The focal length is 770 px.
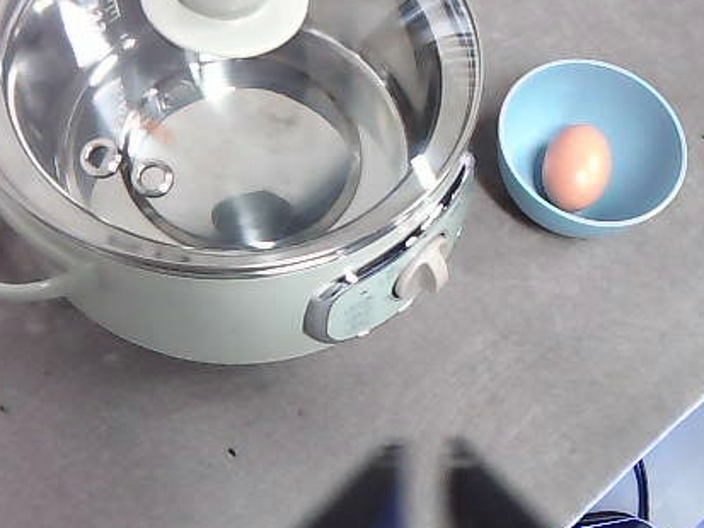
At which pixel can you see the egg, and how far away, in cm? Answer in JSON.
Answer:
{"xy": [578, 164], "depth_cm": 46.9}

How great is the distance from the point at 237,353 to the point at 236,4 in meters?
0.169

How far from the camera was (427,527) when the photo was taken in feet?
1.378

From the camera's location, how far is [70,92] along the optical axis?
1.383 ft

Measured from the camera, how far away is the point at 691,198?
519mm

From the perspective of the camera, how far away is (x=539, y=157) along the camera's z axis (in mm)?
507

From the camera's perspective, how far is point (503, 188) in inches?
20.22

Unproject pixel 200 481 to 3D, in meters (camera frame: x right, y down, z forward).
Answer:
(-0.082, 0.119, 0.426)

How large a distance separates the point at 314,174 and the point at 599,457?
240 millimetres

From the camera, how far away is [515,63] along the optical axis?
55.9 centimetres

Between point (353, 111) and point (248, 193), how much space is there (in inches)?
3.38

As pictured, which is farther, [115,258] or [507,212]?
[507,212]

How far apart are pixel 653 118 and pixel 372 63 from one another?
0.181m

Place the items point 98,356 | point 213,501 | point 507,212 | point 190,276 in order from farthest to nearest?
point 507,212 > point 98,356 > point 213,501 > point 190,276

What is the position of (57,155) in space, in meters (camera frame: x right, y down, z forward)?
(-0.143, -0.052, 0.400)

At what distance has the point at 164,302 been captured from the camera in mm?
357

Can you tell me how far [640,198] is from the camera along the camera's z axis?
468 millimetres
